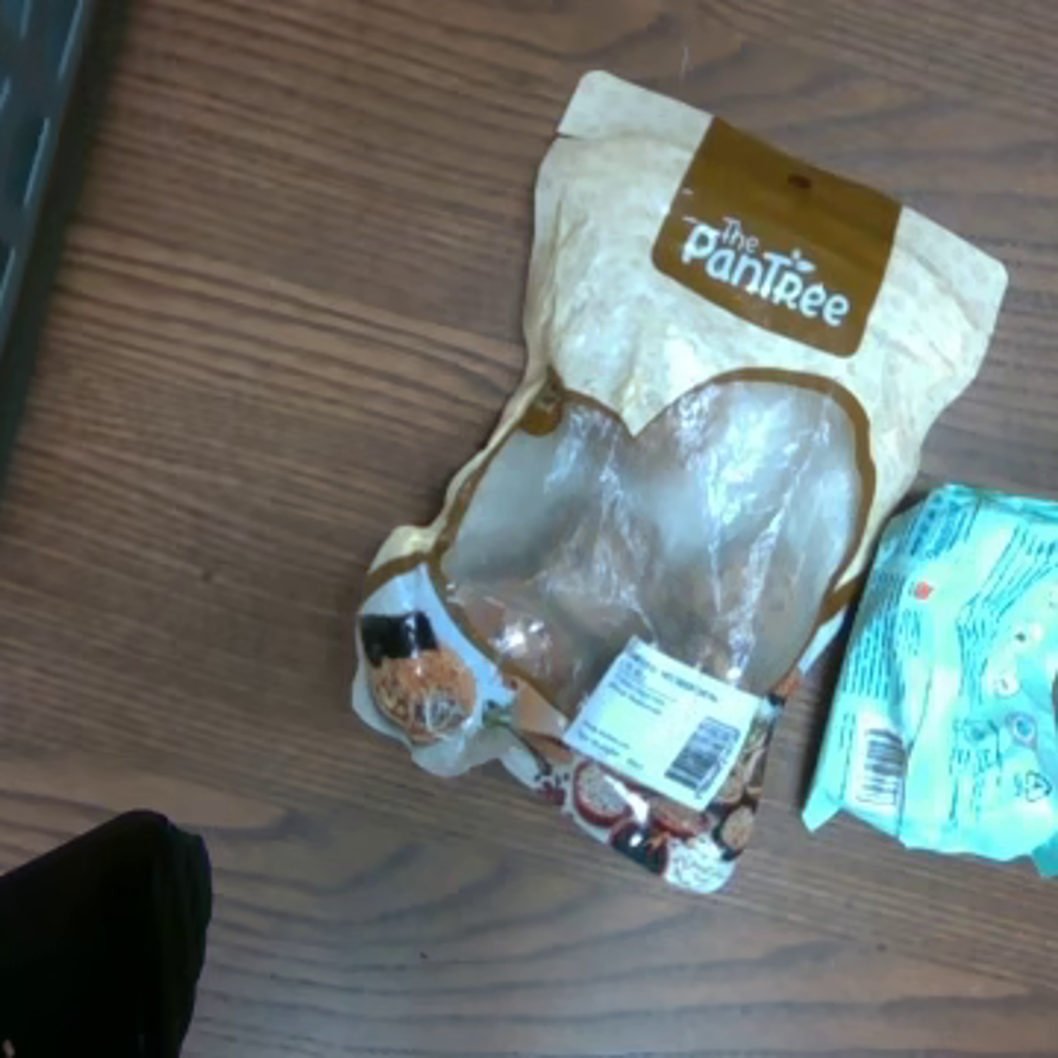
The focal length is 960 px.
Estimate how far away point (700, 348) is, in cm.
27.9
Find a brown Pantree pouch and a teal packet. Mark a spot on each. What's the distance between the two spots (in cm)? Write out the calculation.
Brown Pantree pouch: at (598, 618), depth ≈ 27.6 cm
Teal packet: at (1003, 562), depth ≈ 28.6 cm
Offset in the image plane ≈ 12.2 cm
Depth offset = 28.6 − 27.6 = 1.0 cm
Straight-line distance = √(offset in the image plane² + depth offset²) = √(12.2² + 1.0²) = 12.2 cm
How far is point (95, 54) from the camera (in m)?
0.27
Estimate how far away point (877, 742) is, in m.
0.29
